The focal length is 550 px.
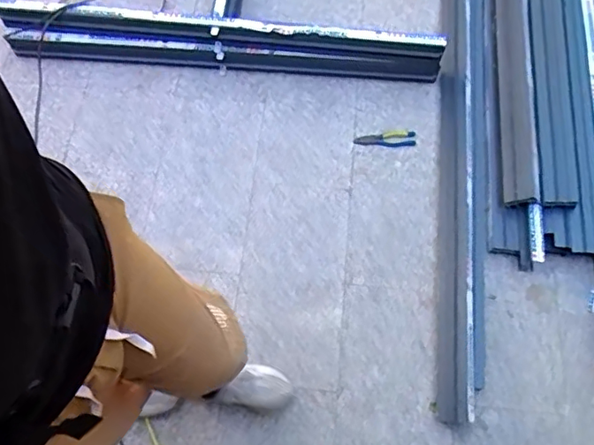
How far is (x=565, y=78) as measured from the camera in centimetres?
175.5

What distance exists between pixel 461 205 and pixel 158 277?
3.568 feet

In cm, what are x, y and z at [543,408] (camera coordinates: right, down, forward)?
(63.4, 47.9, 142.4)

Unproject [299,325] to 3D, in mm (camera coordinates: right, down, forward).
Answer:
(6, 277, 1490)

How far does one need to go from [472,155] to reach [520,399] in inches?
27.46

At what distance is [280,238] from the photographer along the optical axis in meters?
1.589

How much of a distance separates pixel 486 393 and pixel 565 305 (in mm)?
331

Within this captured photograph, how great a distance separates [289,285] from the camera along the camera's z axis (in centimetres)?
153.9

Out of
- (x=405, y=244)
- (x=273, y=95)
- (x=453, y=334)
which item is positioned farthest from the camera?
(x=273, y=95)

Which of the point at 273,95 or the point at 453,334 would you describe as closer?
the point at 453,334

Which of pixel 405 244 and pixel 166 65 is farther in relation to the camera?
pixel 166 65

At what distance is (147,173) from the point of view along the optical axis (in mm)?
1715

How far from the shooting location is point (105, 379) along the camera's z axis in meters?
0.670

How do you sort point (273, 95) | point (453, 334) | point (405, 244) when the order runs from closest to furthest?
point (453, 334)
point (405, 244)
point (273, 95)

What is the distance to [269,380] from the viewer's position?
4.360 feet

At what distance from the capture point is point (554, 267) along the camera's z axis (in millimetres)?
1519

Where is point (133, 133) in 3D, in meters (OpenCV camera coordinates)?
(-0.519, -0.283, 1.759)

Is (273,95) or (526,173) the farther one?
(273,95)

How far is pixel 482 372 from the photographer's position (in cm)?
139.9

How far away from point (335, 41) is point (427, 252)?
2.305 ft

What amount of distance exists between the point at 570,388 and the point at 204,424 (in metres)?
0.951

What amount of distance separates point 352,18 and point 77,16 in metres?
0.942

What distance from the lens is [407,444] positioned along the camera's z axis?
138.0 cm
